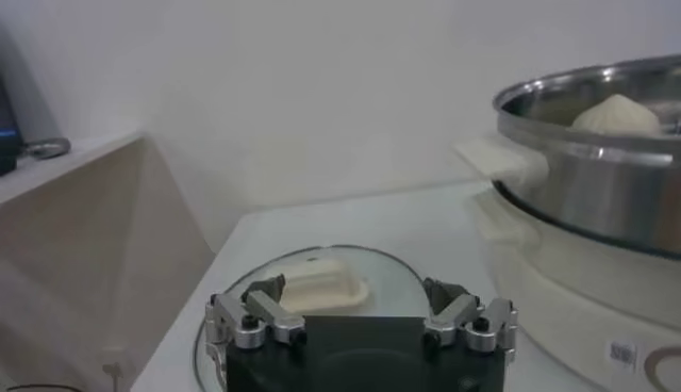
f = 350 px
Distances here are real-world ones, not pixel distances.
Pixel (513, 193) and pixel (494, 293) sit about 6.3 inches from each other.
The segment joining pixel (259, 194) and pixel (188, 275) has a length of 11.2 inches.
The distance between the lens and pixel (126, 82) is 25.3 inches.
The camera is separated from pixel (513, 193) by 11.6 inches.
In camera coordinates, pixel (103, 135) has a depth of 26.4 inches.
